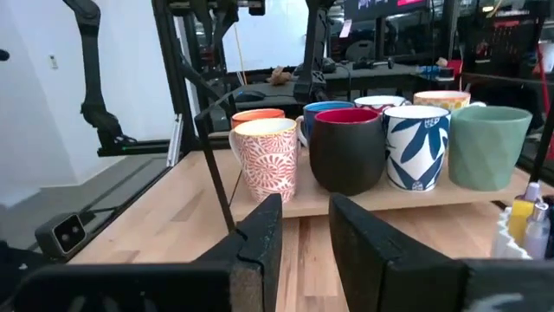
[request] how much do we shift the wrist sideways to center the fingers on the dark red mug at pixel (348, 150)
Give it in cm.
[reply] Right: 7.1 centimeters
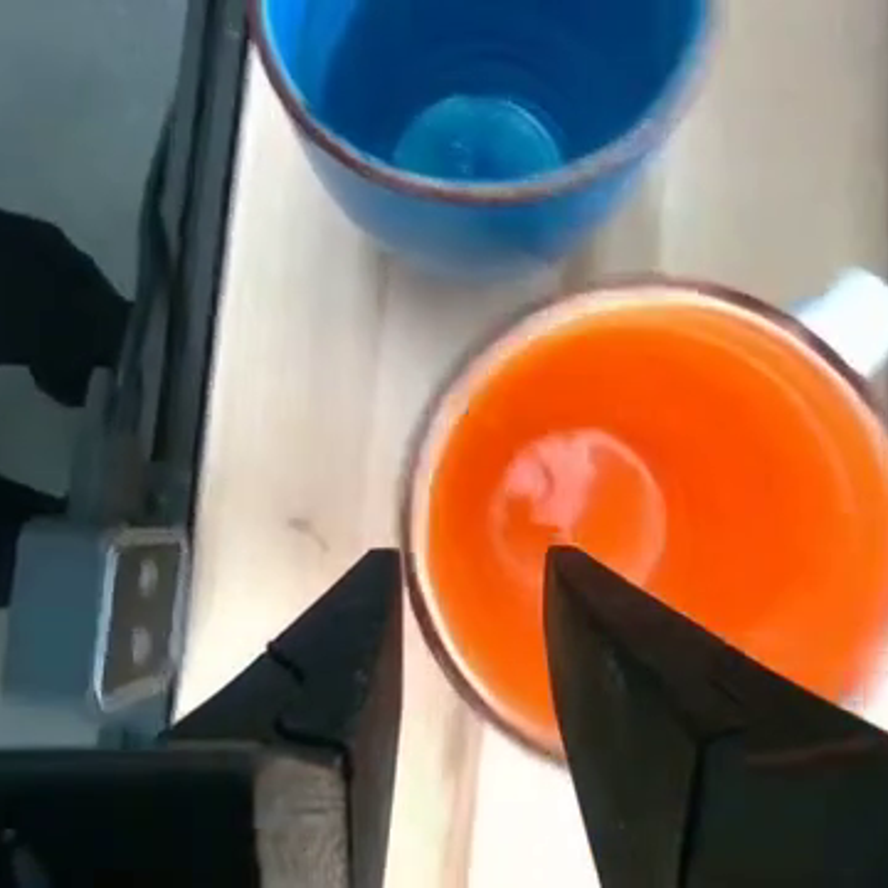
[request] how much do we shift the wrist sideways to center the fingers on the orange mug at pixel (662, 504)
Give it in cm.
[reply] Right: 4.8 centimeters
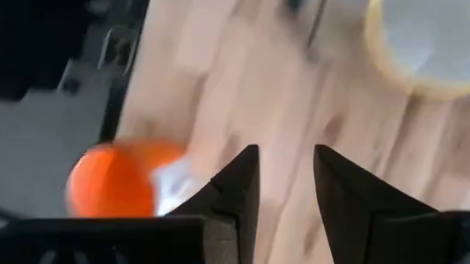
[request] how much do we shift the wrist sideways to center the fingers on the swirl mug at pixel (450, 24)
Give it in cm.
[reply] Right: 9.5 centimeters
